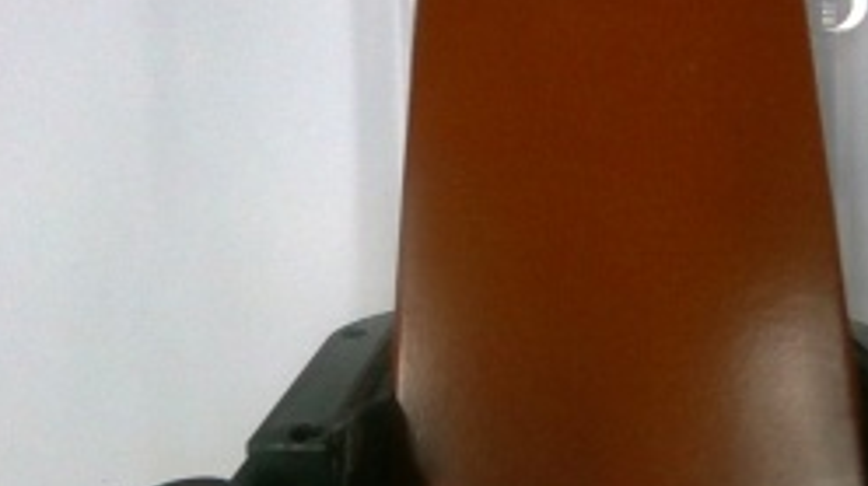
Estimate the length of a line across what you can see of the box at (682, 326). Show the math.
Physical span ≈ 4.9 cm
Edges: (397, 326), (845, 326)
Apparent span = 845 − 397 = 448 px
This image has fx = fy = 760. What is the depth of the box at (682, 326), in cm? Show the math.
Distance from the camera = focal length × physical span ÷ apparent span = 760 × 4.9 ÷ 448 = 8.3 cm
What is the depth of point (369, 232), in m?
0.196
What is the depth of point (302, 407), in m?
0.079
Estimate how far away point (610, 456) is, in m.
0.081
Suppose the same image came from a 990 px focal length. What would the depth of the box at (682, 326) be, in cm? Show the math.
Distance from the camera = focal length × physical span ÷ apparent span = 990 × 4.9 ÷ 448 = 10.8 cm
